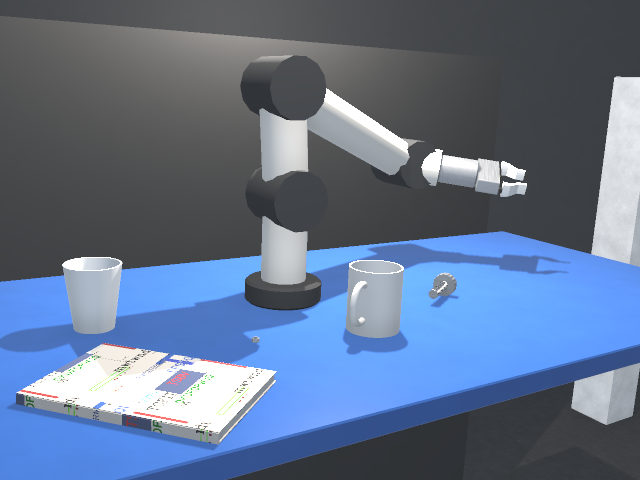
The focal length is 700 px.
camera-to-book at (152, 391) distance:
74.3 cm.
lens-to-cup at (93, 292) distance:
91.6 cm.
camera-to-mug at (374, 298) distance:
95.7 cm.
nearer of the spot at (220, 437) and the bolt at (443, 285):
The spot at (220, 437).
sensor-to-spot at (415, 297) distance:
116.8 cm.
